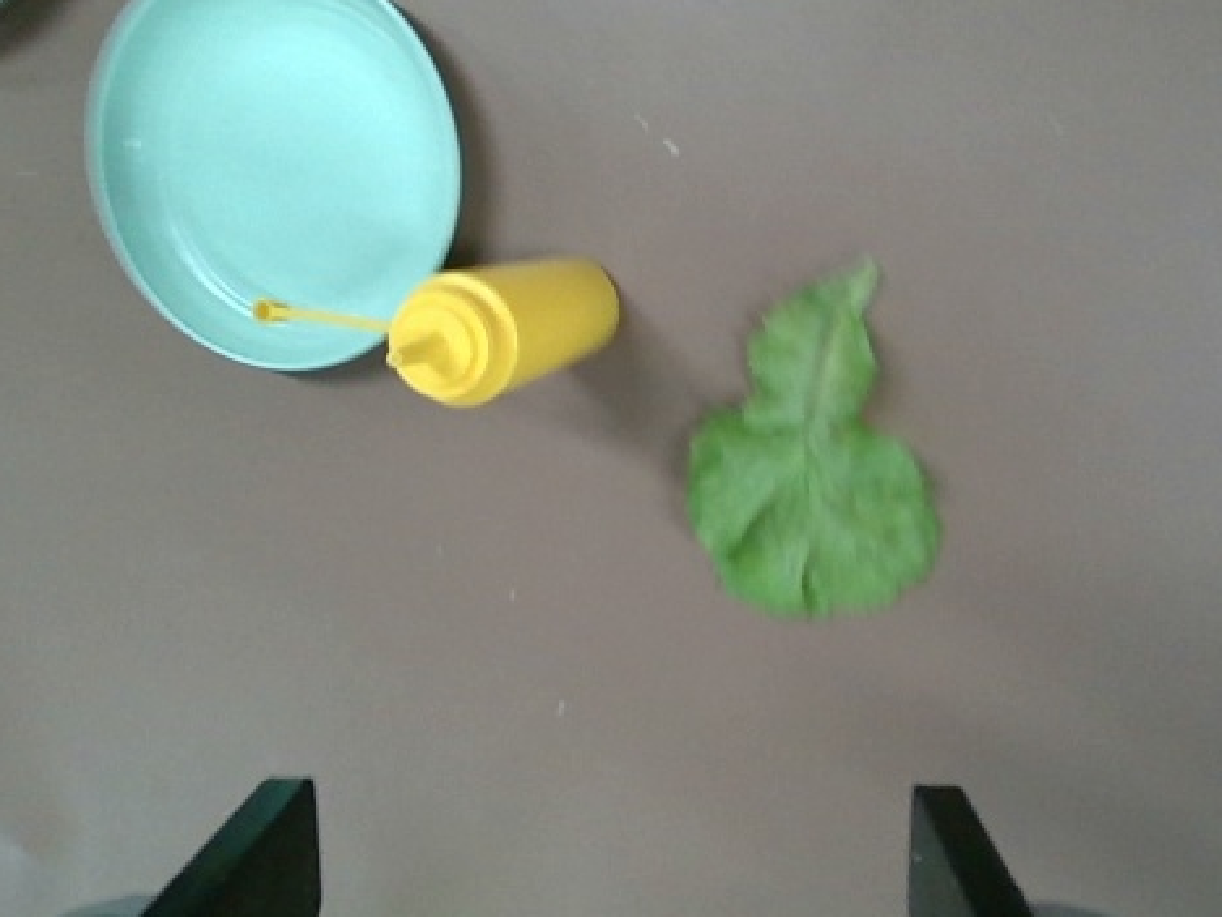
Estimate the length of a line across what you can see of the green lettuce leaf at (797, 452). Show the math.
True size ≈ 14.5 cm
Edges: (765, 318), (836, 610)
Apparent size = √((836 - 765)² + (610 - 318)²) = 301 px
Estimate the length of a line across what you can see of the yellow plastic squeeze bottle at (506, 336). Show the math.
True size ≈ 4.4 cm
Edges: (476, 266), (526, 381)
Apparent size = √((526 - 476)² + (381 - 266)²) = 125 px
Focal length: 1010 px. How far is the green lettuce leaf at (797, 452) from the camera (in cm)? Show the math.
Distance = focal length × true size / apparent size = 1010 × 14.5 / 301 = 48.7 cm
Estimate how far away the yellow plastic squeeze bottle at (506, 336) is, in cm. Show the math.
Distance = focal length × true size / apparent size = 1010 × 4.4 / 125 = 35.6 cm
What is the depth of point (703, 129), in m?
0.46
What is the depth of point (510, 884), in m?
0.57
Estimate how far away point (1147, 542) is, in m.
0.45
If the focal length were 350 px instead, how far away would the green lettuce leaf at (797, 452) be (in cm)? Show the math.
Distance = focal length × true size / apparent size = 350 × 14.5 / 301 = 16.9 cm
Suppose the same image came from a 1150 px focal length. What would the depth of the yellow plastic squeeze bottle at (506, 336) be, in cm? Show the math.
Distance = focal length × true size / apparent size = 1150 × 4.4 / 125 = 40.5 cm
